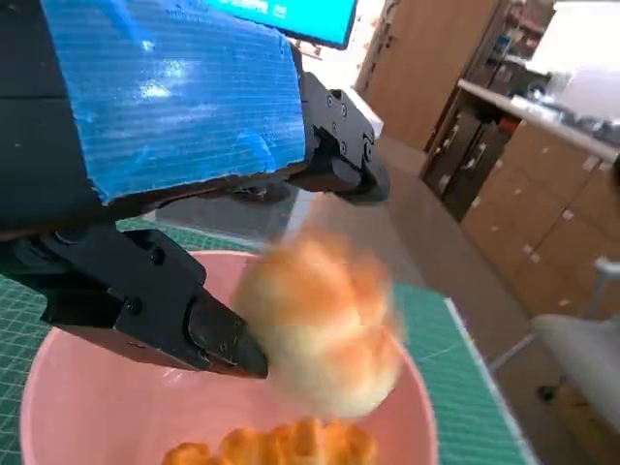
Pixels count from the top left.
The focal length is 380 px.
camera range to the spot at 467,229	2.46 metres.
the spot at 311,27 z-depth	1.09 metres.
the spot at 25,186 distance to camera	0.05 metres.
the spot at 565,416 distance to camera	1.37 metres.
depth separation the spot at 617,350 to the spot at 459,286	0.84 metres.
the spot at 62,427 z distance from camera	0.15 metres.
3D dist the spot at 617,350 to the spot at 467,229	1.45 metres.
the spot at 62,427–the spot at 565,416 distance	1.70 metres.
